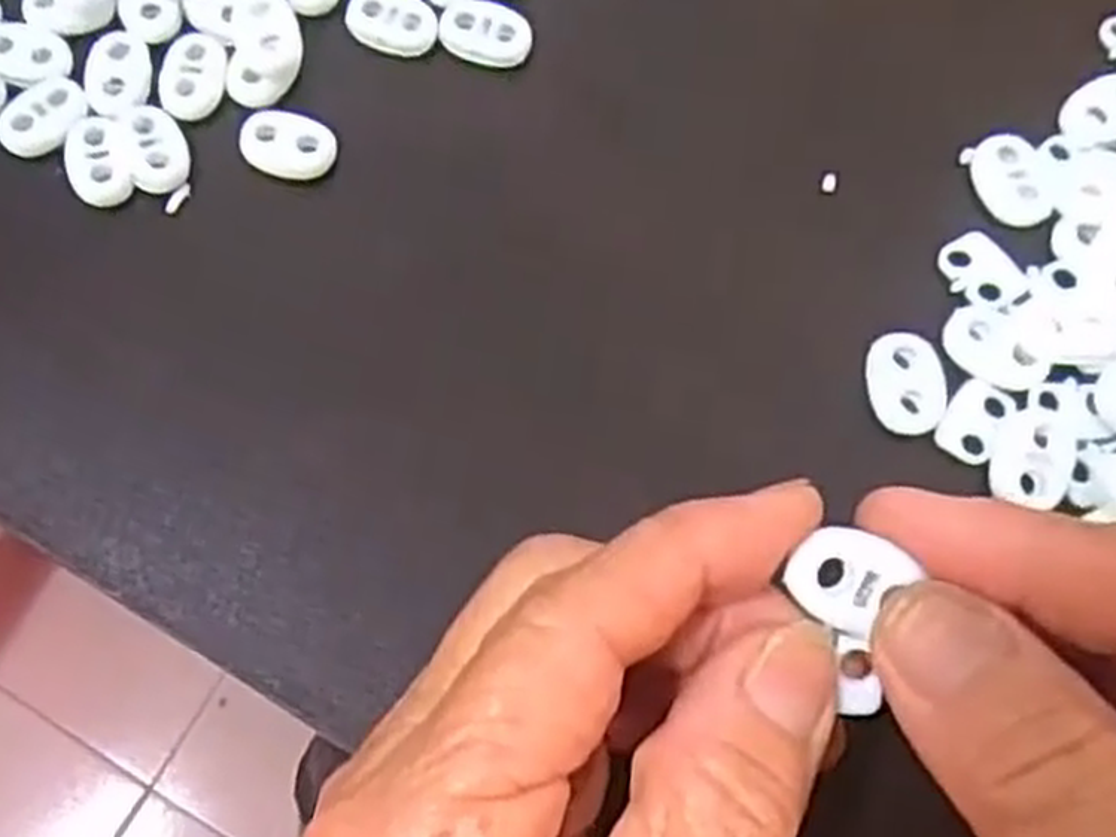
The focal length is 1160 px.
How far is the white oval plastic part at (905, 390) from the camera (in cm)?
25.1
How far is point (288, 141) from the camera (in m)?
0.27
